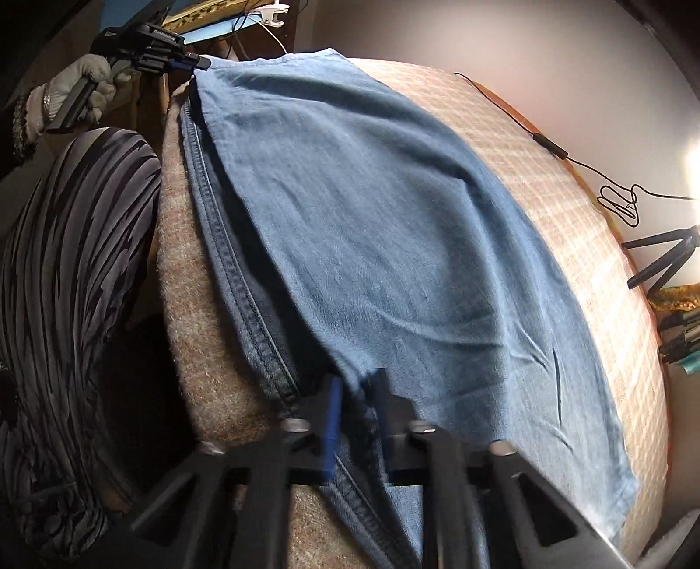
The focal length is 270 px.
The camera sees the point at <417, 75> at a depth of 13 in.
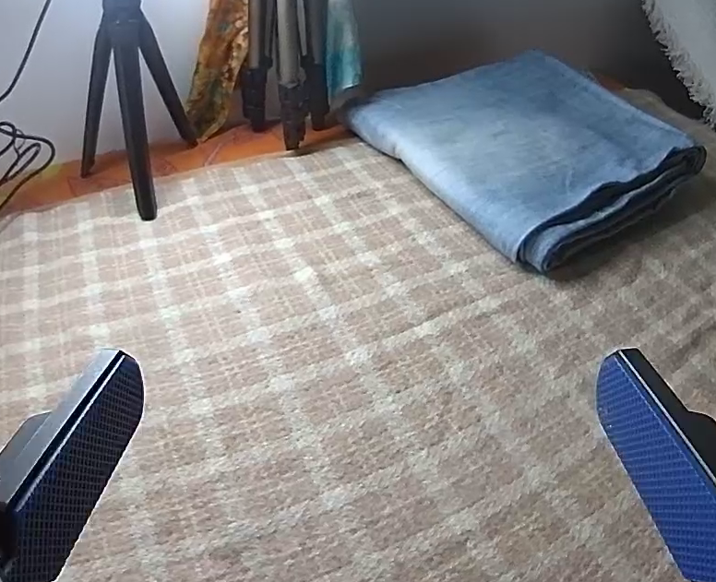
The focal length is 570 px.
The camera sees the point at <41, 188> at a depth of 17 in.
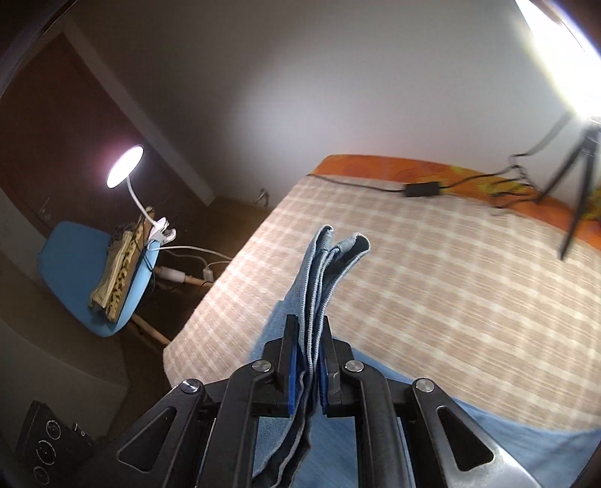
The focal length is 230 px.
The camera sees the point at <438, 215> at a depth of 12 in.
